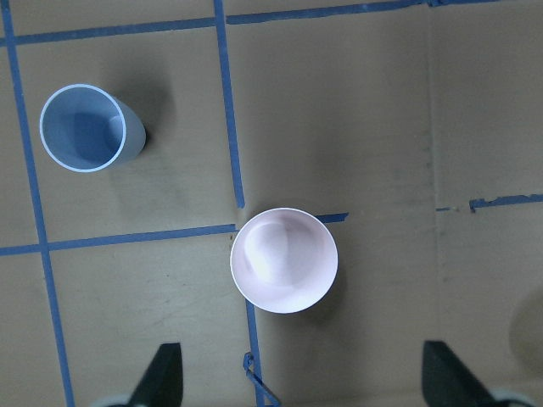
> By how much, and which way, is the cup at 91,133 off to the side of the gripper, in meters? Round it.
Should be 0.21 meters left.
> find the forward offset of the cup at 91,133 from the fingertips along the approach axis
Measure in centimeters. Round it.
Still 29 centimeters.
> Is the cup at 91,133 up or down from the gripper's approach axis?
Go up.
